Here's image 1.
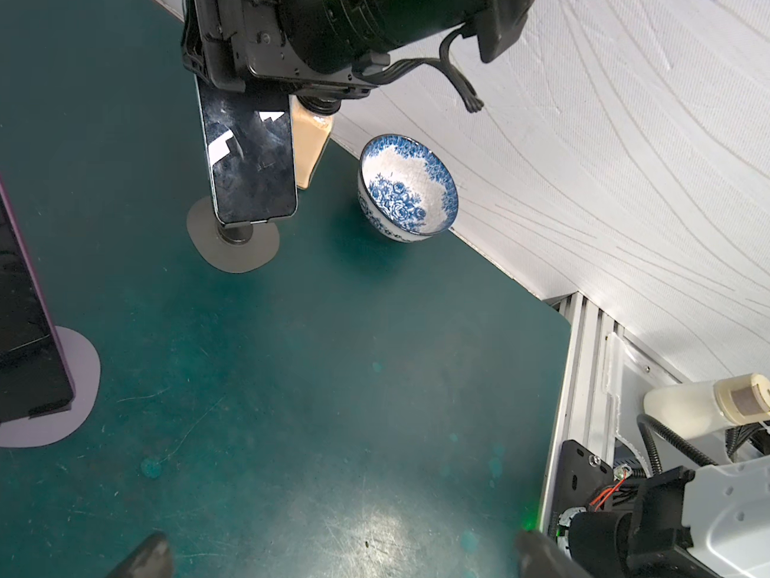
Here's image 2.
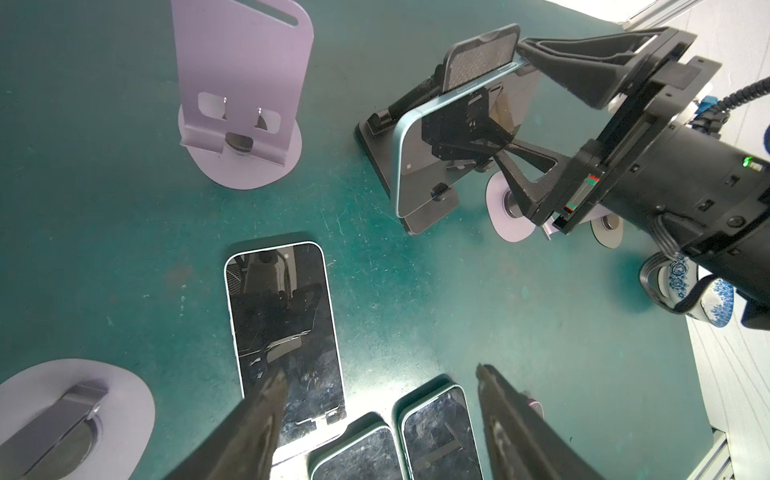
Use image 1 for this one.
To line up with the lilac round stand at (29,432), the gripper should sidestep left.
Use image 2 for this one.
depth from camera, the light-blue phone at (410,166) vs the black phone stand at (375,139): closer
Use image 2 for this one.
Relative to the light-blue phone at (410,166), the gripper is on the left.
